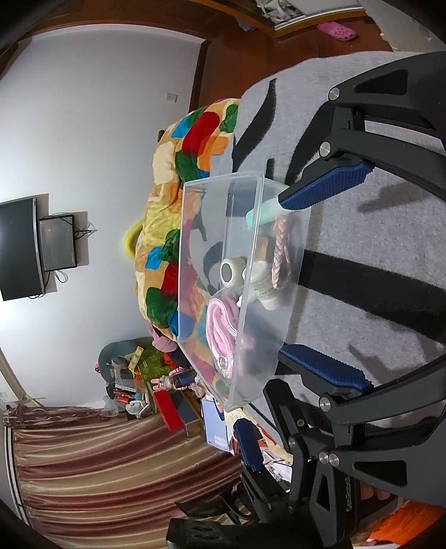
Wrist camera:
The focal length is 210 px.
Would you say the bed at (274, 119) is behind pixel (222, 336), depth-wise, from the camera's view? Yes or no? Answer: No.
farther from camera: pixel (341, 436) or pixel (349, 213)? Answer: Pixel (349, 213), I'd say.
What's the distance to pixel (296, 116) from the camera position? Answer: Around 6.8 inches.
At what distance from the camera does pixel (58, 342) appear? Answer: It's about 53.7 inches away.
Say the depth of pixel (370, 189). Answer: About 5.2 inches from the camera.
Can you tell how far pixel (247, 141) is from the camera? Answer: The camera is 9.8 inches from pixel (247, 141).
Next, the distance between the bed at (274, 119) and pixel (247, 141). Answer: Straight line: 2.3 inches.
